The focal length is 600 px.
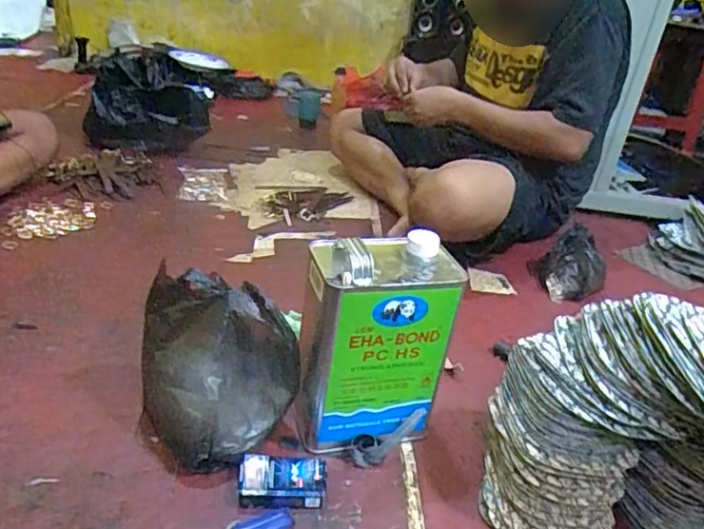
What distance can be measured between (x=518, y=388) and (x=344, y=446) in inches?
8.98

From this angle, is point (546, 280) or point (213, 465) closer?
point (213, 465)

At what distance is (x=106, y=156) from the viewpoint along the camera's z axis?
5.328 ft

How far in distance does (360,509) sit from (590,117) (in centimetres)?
97.1

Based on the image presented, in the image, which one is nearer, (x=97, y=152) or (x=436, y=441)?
(x=436, y=441)

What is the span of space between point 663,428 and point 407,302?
0.287 metres

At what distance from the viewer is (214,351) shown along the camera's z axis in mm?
699

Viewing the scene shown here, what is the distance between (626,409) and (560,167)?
0.845m

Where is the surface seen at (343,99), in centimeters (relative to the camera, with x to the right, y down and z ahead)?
(-3.5, -71.7, 258.6)

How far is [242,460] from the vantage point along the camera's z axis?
2.313 ft

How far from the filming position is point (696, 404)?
0.548 metres

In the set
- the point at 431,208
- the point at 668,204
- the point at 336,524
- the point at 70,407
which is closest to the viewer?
the point at 336,524

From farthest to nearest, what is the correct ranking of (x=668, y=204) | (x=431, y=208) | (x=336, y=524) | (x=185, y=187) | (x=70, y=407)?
(x=668, y=204) → (x=185, y=187) → (x=431, y=208) → (x=70, y=407) → (x=336, y=524)

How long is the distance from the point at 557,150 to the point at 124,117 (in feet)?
4.345

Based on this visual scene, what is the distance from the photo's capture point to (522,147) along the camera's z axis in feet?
4.362

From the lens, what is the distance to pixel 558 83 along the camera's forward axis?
1259 millimetres

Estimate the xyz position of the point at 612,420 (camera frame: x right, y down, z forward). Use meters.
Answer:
(0.258, 0.154, 0.590)

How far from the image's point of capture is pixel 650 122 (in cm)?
247.2

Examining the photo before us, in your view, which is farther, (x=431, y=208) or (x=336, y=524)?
(x=431, y=208)

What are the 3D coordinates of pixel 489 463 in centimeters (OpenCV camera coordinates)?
(17.4, 25.2, 75.3)

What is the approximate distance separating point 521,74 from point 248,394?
96.7 cm

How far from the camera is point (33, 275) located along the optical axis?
1.114 metres

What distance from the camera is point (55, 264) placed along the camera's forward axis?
46.01 inches
